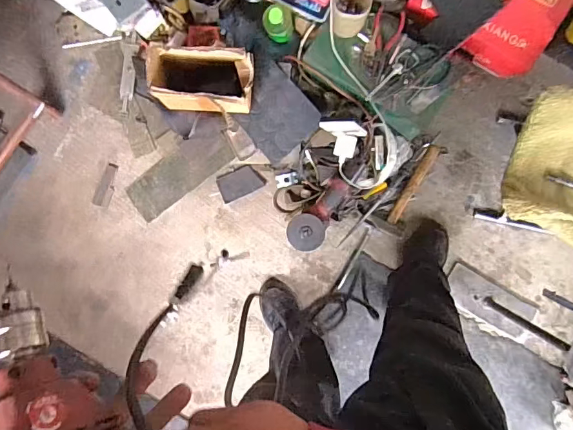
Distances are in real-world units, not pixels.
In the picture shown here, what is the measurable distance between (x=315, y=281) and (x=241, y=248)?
0.209 metres

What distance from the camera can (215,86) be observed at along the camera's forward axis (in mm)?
1026

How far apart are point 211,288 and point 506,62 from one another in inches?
34.98

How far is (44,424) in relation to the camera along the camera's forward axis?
0.263 m

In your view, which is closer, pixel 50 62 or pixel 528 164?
pixel 528 164

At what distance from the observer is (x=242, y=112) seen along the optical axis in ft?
3.515

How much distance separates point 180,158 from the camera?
112.3 centimetres

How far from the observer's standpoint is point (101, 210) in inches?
44.80

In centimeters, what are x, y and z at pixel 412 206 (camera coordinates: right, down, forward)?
(31.4, -2.0, 117.7)

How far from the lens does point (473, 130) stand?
115.6cm

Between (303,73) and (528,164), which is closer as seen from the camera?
(528,164)

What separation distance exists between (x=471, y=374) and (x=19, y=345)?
554 millimetres

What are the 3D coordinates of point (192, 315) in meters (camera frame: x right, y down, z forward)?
(-0.242, 0.258, 1.157)

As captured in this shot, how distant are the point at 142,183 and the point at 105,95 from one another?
23.8 centimetres

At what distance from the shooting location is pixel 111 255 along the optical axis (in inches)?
45.36

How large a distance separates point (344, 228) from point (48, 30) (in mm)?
889

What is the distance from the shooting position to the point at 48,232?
44.26 inches

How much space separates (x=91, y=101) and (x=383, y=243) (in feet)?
2.710

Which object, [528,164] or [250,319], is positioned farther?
[250,319]

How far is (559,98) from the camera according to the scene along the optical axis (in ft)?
3.061

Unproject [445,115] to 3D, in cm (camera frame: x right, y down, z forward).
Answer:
(38.5, -24.2, 114.4)
